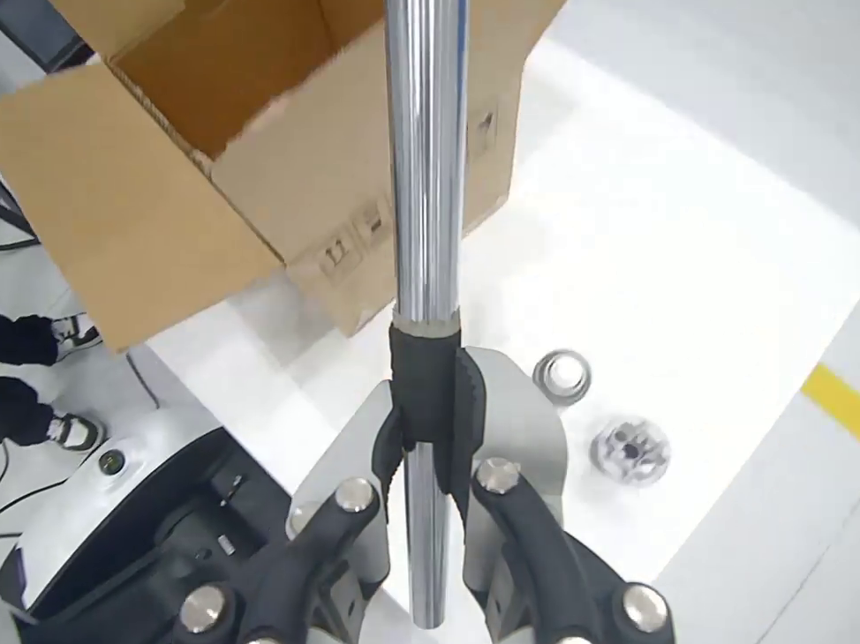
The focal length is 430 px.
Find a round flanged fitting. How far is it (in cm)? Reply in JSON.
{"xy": [631, 452], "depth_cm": 34.8}
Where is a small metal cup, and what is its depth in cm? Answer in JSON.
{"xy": [562, 378], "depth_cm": 32.1}
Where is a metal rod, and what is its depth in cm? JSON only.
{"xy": [422, 117], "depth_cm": 8.2}
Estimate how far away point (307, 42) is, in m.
0.492
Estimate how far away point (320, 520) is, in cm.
8.0
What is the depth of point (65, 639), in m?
0.598
